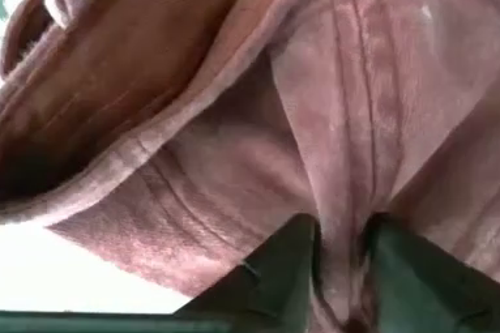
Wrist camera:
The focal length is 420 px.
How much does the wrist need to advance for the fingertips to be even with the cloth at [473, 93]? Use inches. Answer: 0.4
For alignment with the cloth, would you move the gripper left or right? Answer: right
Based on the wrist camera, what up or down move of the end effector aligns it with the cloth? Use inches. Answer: 1.4 up
